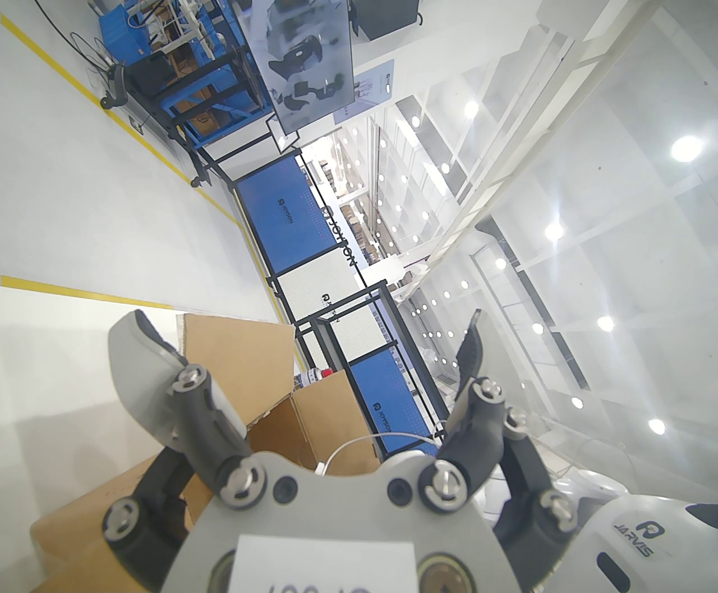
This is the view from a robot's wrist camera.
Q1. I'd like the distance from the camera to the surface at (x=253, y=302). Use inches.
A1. 108.9 in.

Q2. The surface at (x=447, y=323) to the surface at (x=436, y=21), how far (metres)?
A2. 6.053 m.

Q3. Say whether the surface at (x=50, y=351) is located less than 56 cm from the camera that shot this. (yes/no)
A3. Yes.

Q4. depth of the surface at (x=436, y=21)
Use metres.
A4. 3.011 m.

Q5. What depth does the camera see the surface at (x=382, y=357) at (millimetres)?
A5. 3176 mm.

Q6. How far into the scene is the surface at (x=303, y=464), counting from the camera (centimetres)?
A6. 45.4 cm.

